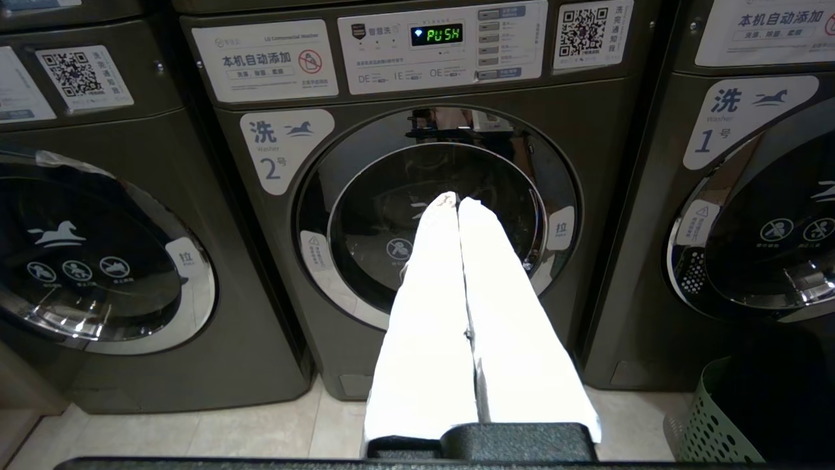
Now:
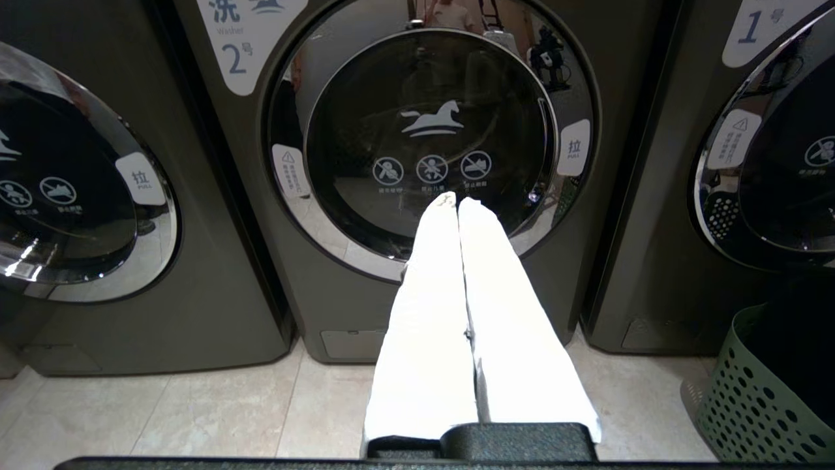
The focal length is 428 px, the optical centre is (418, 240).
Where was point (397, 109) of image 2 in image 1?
[407, 201]
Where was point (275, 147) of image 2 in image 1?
[303, 233]
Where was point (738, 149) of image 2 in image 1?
[701, 230]
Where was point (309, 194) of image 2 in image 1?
[332, 269]
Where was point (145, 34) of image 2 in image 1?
[195, 148]
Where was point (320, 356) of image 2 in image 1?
[338, 394]
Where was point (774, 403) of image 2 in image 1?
[735, 448]
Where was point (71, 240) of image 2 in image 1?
[123, 304]
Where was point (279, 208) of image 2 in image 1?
[306, 280]
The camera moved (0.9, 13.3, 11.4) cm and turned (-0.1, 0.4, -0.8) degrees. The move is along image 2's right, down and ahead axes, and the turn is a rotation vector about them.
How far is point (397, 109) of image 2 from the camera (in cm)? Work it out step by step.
Match in image 1: (407, 201)
Lens distortion: small
Corrected for the turn = (407, 201) rotated by (0.1, -0.4, 0.8) degrees = (405, 200)
Shift in y = 200 - 109 = 91 px
Pixels from centre = 200 - 240 = -40 px
Depth = (focal length × move down - pixels from centre × move ahead) / shift = (428 × 13.3 - (-40) × 11.4) / 91 = (5692.4 - (-456)) / 91 = 6148.4 / 91 = 67.6 cm
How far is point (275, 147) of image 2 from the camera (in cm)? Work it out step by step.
Match in image 1: (303, 233)
Lens distortion: small
Corrected for the turn = (303, 233) rotated by (0.1, -0.4, 0.8) degrees = (300, 231)
Shift in y = 231 - 147 = 84 px
Pixels from centre = 231 - 240 = -9 px
Depth = (focal length × move down - pixels from centre × move ahead) / shift = (428 × 13.3 - (-9) × 11.4) / 84 = (5692.4 - (-102.6)) / 84 = 5795 / 84 = 69.0 cm
